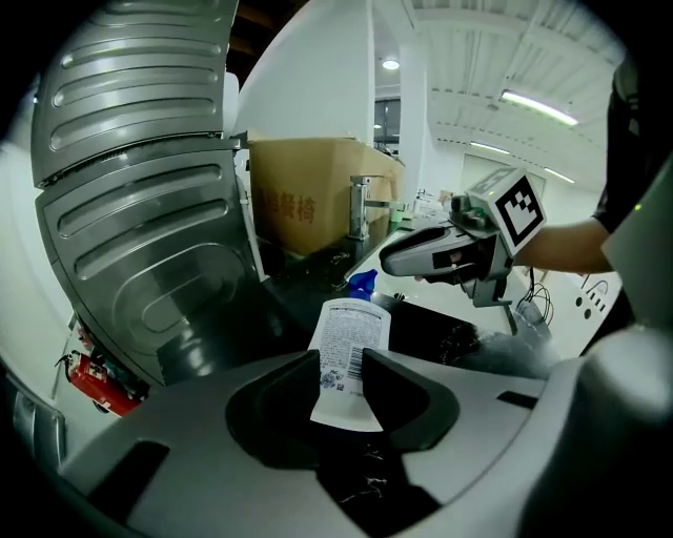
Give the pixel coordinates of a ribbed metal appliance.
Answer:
(148, 211)

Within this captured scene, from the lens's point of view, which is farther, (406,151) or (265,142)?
(406,151)

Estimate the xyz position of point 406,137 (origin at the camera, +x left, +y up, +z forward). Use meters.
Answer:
(-0.670, 1.353, 1.254)

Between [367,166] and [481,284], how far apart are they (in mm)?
438

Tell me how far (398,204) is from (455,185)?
6.038 m

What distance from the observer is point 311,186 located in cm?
47.1

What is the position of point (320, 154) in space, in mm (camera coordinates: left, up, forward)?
(59, 344, 408)

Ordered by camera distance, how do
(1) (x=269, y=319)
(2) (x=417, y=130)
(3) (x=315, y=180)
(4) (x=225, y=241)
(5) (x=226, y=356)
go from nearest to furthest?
(5) (x=226, y=356) → (1) (x=269, y=319) → (4) (x=225, y=241) → (3) (x=315, y=180) → (2) (x=417, y=130)

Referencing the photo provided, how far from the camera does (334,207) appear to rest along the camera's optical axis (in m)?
0.482

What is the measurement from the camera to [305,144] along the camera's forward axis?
409mm

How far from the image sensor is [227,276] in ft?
1.417

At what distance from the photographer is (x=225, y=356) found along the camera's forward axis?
14.7cm

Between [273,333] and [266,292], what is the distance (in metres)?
0.084

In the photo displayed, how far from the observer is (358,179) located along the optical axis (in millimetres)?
370

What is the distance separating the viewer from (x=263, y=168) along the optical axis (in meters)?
0.528

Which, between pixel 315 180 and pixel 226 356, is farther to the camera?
pixel 315 180

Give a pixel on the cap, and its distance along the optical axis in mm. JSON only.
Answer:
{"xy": [363, 285], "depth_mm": 213}

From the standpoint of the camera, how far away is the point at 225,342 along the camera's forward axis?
163 mm

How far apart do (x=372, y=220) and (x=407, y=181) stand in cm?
125.2
